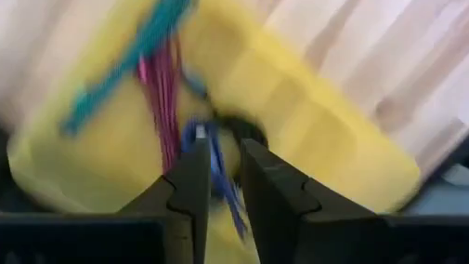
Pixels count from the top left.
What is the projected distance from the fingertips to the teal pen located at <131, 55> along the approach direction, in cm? Roughly 15cm ahead of the tips.
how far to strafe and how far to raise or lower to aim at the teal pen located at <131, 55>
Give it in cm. Shift 7cm left and 1cm up.
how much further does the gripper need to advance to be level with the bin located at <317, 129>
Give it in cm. 16cm ahead.
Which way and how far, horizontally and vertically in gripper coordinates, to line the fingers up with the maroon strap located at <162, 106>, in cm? Go 4cm left and 4cm down.
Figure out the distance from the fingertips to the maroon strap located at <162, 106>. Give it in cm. That's about 16cm.
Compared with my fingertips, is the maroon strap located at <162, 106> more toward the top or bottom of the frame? The maroon strap located at <162, 106> is closer to the top edge than the fingertips.
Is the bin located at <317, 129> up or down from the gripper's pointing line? Shift down.
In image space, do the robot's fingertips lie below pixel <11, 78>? Yes.
